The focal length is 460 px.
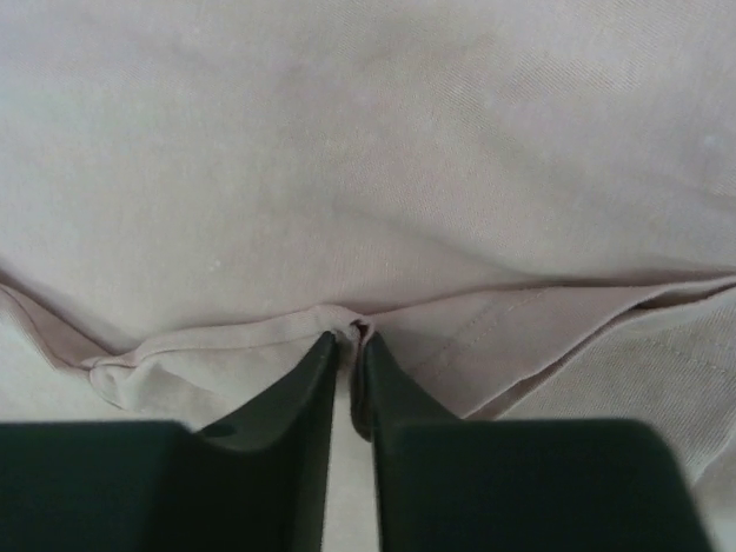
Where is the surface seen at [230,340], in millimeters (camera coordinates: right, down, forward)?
(-49, 23, 164)

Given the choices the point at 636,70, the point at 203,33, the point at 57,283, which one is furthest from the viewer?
the point at 57,283

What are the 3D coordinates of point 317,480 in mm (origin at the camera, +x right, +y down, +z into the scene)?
(-10, 40, 90)

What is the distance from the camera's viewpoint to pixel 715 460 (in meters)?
0.138

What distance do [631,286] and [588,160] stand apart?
4.0cm

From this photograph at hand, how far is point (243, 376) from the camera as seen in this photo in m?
0.164

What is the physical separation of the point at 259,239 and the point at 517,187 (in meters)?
0.084

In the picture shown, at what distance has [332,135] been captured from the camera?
14.1 centimetres

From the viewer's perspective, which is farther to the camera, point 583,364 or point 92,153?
point 92,153

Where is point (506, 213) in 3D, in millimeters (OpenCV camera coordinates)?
(41, -18, 137)

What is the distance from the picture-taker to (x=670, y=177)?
0.125m

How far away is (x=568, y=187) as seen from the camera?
0.430 ft

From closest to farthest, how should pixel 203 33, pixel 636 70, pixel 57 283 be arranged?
pixel 636 70
pixel 203 33
pixel 57 283

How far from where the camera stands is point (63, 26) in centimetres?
14.8

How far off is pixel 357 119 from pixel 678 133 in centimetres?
8.7

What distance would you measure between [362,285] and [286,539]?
3.68 inches

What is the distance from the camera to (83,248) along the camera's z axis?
172 mm

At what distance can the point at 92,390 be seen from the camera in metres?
0.185

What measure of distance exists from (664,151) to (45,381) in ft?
0.787

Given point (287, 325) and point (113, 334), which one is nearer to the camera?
point (287, 325)

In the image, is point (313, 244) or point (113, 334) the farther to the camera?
point (113, 334)

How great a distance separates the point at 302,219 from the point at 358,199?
20 mm

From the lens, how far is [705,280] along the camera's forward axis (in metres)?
0.127
